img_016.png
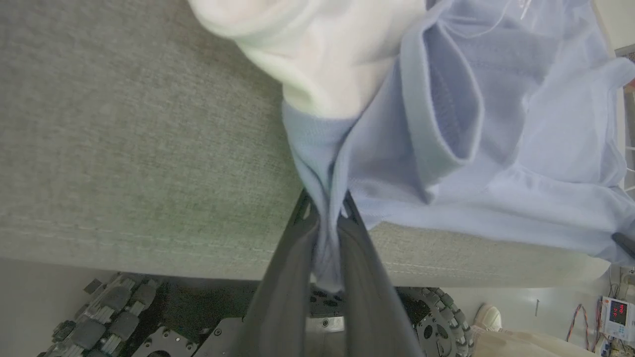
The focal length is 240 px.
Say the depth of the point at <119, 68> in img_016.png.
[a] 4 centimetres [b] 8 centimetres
b
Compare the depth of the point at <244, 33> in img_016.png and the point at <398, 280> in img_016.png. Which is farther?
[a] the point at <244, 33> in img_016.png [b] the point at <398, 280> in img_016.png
b
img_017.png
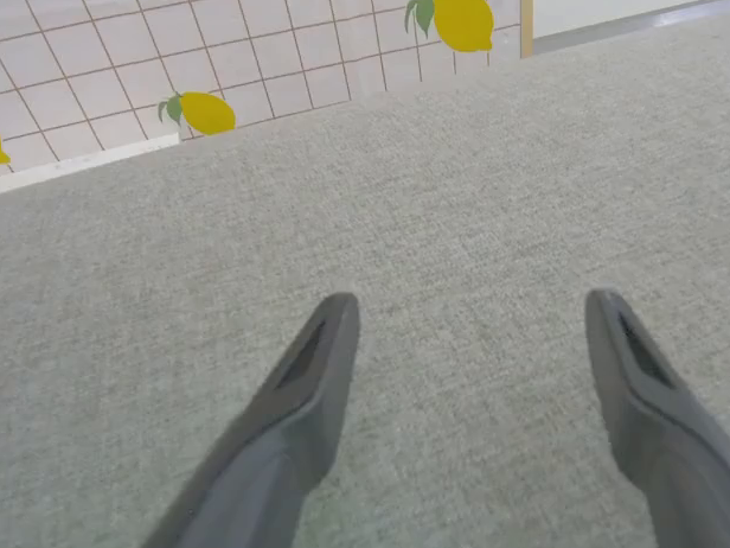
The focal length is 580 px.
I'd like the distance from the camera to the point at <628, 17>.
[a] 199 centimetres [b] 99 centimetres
b
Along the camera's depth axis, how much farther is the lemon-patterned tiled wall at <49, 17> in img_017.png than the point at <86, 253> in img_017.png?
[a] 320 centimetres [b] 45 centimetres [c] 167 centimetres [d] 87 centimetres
b
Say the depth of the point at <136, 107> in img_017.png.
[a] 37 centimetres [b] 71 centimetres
b
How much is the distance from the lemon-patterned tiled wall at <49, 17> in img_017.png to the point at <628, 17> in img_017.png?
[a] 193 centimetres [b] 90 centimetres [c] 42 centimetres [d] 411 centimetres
b
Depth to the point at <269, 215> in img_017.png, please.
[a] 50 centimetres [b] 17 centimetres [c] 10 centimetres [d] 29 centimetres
b
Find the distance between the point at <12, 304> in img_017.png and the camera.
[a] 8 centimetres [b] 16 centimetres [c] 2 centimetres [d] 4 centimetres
b
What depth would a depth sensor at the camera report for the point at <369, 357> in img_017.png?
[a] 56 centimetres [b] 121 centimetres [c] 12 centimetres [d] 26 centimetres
c
